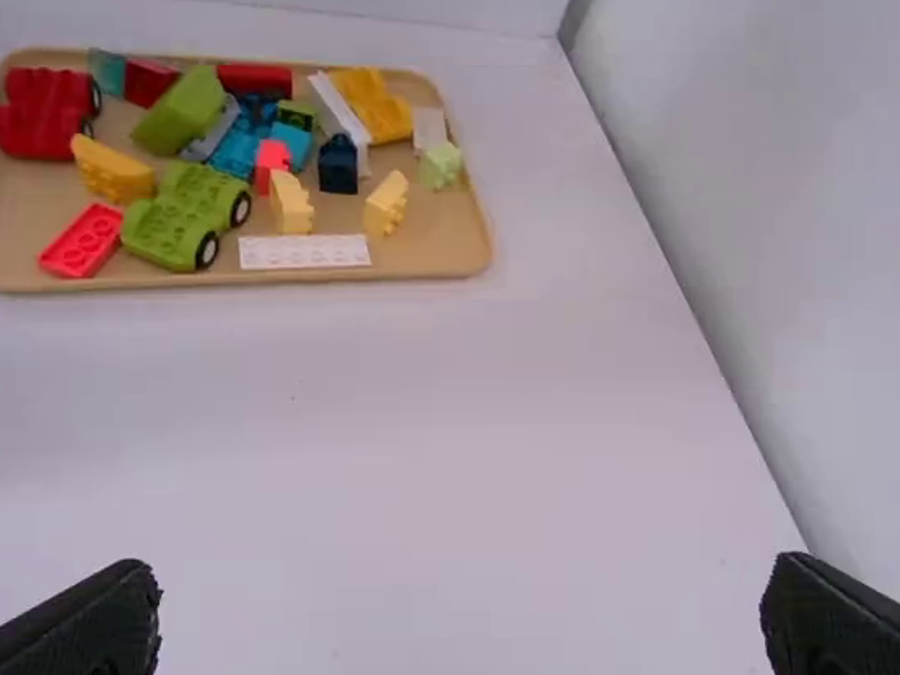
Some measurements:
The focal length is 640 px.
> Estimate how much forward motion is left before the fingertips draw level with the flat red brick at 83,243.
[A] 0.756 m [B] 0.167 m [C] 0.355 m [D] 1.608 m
[C] 0.355 m
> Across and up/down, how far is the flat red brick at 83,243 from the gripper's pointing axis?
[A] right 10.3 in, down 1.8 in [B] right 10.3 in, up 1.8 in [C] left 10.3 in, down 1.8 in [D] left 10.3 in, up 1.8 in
[C] left 10.3 in, down 1.8 in
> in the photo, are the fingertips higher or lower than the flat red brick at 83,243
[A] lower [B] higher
[A] lower
